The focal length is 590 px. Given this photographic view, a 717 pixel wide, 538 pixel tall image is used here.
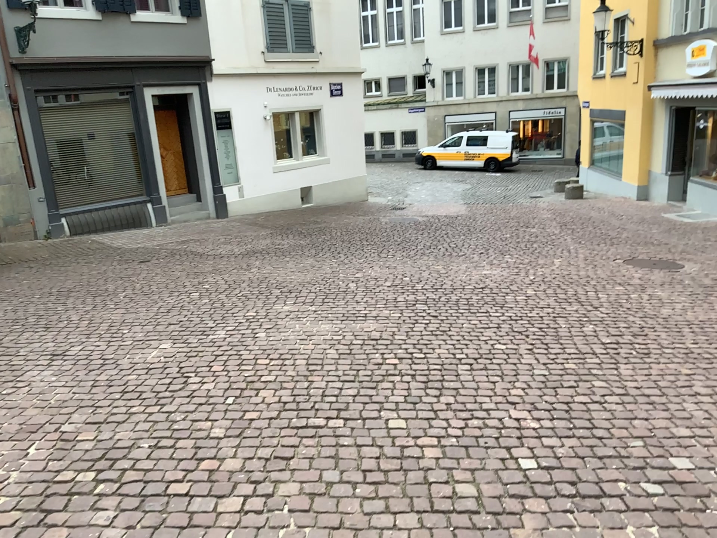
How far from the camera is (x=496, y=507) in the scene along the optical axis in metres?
2.47

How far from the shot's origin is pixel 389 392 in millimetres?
3695

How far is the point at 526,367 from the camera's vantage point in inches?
160

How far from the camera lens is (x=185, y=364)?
430 centimetres

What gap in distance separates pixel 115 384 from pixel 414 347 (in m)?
2.15

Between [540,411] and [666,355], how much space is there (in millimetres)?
1456

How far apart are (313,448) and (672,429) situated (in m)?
1.89

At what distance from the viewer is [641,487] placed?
8.52 feet

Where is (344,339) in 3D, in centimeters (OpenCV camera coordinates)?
(-6, 57, 483)

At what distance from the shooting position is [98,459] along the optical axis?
2.92 m

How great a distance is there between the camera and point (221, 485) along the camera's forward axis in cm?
267

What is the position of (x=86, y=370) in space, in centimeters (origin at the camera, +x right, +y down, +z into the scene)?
(-191, 72, 426)

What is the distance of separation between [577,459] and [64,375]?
133 inches

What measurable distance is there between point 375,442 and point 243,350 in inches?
73.0

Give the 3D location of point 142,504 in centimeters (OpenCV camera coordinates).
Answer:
(-89, 100, 252)

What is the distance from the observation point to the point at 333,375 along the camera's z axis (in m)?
4.01

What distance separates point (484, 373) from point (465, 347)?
0.53 m

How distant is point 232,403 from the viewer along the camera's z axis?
3.57 metres
